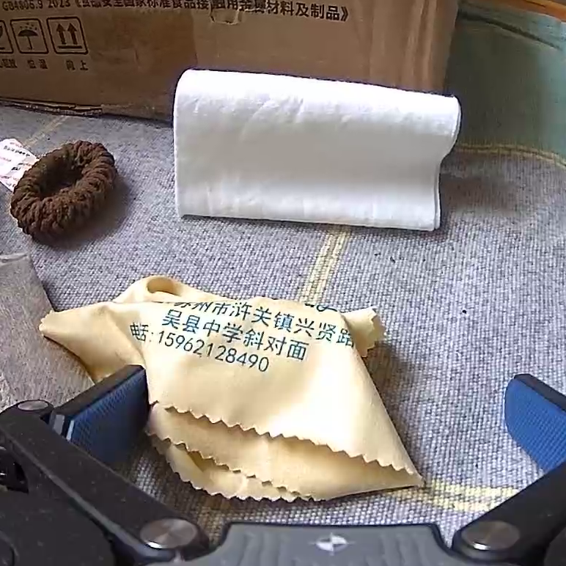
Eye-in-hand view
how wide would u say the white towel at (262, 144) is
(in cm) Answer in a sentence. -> From the image, the width of the white towel at (262, 144) is estimated at 4.9 cm.
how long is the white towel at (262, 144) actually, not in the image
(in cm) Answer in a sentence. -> The overall length of the white towel at (262, 144) works out to 9.2 cm.
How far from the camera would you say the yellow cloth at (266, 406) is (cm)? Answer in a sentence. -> The yellow cloth at (266, 406) is at a depth of 11.6 cm.
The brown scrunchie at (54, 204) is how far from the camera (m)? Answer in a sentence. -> The brown scrunchie at (54, 204) is at a depth of 0.178 m.
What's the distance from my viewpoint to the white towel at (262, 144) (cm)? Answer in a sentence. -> The white towel at (262, 144) has a depth from the camera of 18.1 cm.
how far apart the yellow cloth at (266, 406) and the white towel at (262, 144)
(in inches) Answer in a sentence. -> The estimated distance from the white towel at (262, 144) to the yellow cloth at (266, 406) is 3.8 in.
